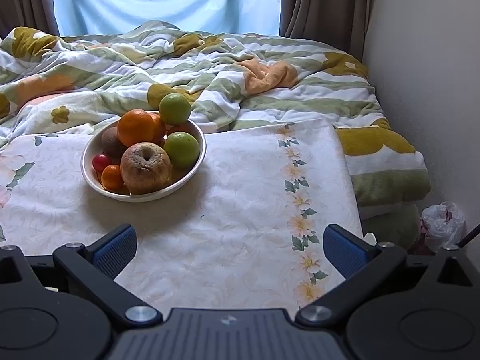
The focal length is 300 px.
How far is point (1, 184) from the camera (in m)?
0.42
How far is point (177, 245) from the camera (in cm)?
35.8
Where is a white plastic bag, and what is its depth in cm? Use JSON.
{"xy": [444, 222], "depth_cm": 65.0}
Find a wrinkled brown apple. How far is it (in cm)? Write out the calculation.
Location: (146, 167)
Opposite edges: (121, 173), (170, 161)
Apparent span = √((170 - 121)² + (173 - 161)²) = 50 px
Physical span ≈ 6.7 cm
Distance = focal length × physical span / apparent span = 300 × 6.7 / 50 = 40.2 cm
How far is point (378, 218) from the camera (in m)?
0.61
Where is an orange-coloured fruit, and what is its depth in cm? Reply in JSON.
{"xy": [135, 127], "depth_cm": 41.4}
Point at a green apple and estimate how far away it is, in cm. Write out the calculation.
Location: (182, 146)
Opposite edges: (174, 132), (191, 165)
Apparent span = √((191 - 174)² + (165 - 132)²) = 37 px
Physical span ≈ 5.4 cm
Distance = focal length × physical span / apparent span = 300 × 5.4 / 37 = 43.8 cm
